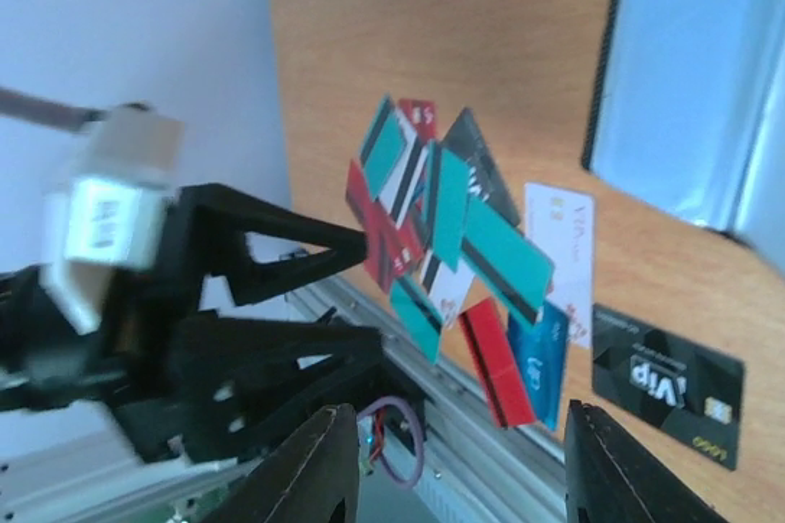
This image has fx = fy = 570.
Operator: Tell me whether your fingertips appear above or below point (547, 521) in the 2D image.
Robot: above
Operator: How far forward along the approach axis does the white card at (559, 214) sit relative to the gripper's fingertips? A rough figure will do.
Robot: 21 cm
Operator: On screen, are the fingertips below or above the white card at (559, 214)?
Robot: below
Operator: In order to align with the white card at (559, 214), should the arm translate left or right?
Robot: right
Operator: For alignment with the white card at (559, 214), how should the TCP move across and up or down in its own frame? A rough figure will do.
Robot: right 5 cm; down 5 cm
